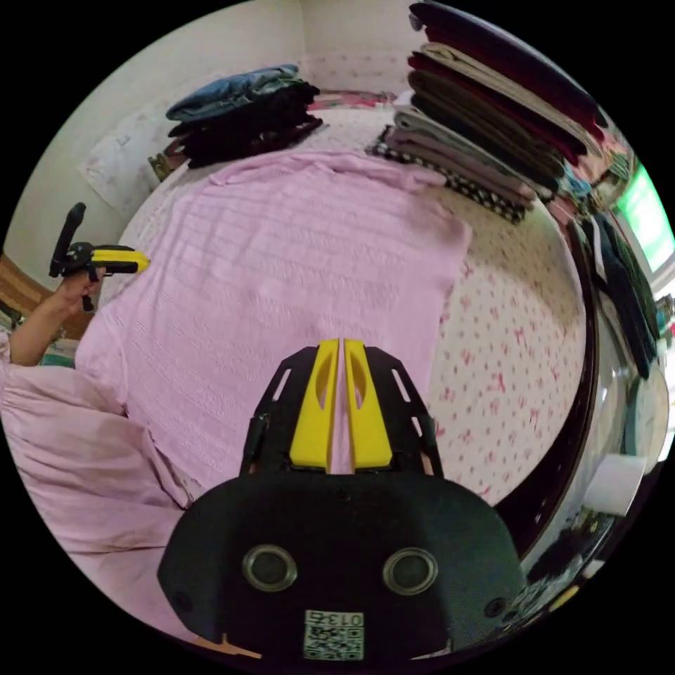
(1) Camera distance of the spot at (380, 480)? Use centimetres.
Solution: 4.8
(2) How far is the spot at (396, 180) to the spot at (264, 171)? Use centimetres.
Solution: 27.9
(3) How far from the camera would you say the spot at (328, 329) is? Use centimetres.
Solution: 21.7
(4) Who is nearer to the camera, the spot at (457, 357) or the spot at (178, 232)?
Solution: spot at (457, 357)
